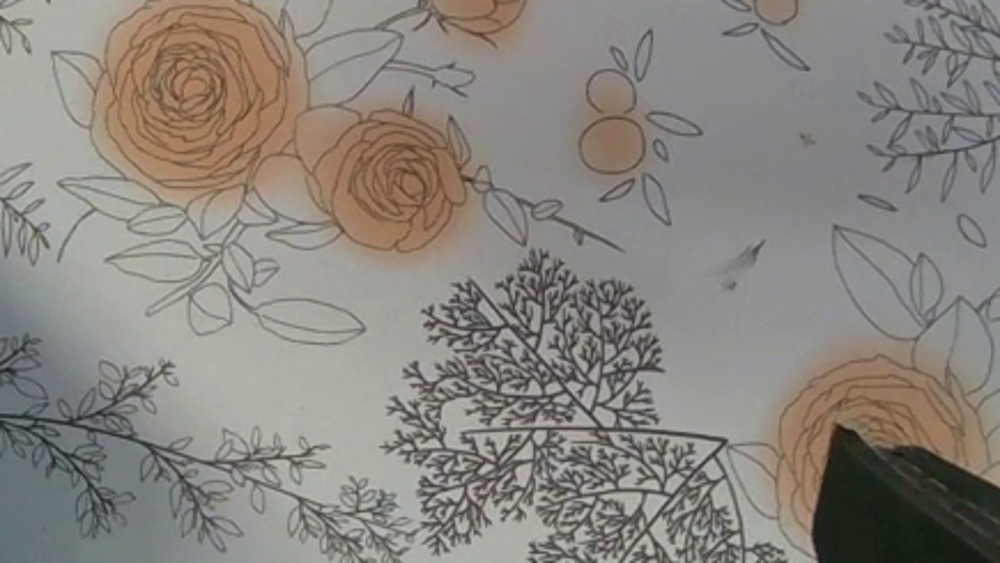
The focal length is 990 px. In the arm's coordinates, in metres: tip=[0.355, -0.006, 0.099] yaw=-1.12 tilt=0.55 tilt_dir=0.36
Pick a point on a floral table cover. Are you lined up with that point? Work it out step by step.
Floral table cover: pixel (408, 63)
Spot straight below the gripper: (368, 395)
Error right in the picture ≈ 0.008 m
Error up in the picture ≈ 0.062 m
Picture right, in the arm's axes = (cos(yaw), sin(yaw)) = (cos(-1.12), sin(-1.12)) = (0.436, -0.900)
Picture up, in the arm's axes = (-sin(yaw), cos(yaw)) = (0.900, 0.436)
Move = error right × picture right + error up × picture up = 0.008 × (0.436, -0.900) + 0.062 × (0.900, 0.436) = (0.059, 0.020) m
Goal = tip + move = (0.355, -0.006) + (0.059, 0.020) = (0.414, 0.014) m
Length of the move = √(0.059² + 0.020²) = 0.062 m
Lined up (within 0.02 m)? 0.062 ≥ 0.02, so no
